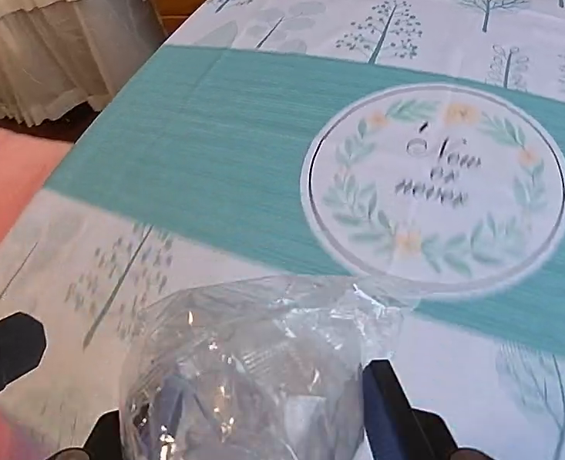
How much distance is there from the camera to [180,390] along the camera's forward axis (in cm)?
10.4

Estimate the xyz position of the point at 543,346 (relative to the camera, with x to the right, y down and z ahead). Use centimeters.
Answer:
(15.2, 6.6, 23.9)

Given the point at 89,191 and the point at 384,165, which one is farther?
the point at 89,191

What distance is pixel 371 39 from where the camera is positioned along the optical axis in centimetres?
44.4

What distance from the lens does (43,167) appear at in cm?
66.4

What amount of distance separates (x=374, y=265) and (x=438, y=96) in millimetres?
173

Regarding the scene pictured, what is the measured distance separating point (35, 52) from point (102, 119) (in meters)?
1.211

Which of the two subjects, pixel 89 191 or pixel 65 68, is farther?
pixel 65 68

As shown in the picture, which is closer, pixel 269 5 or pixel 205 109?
pixel 205 109

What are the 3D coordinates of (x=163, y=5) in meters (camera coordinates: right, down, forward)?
(-0.313, -0.596, 1.131)

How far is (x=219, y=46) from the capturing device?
49.5 centimetres

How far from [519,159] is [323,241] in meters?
0.162

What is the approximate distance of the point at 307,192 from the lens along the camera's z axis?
342 millimetres

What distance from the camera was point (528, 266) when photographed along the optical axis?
270 millimetres

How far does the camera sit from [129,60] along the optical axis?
1.289 m

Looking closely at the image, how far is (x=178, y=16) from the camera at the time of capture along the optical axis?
114.7 centimetres

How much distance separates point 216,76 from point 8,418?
0.367 m

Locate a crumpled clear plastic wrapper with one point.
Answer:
(255,437)
